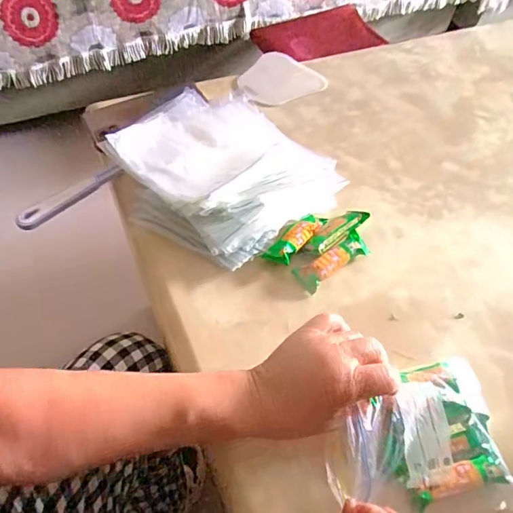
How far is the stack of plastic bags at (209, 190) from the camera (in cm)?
52.3
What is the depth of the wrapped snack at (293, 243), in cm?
49.5
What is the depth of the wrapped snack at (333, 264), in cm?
48.1
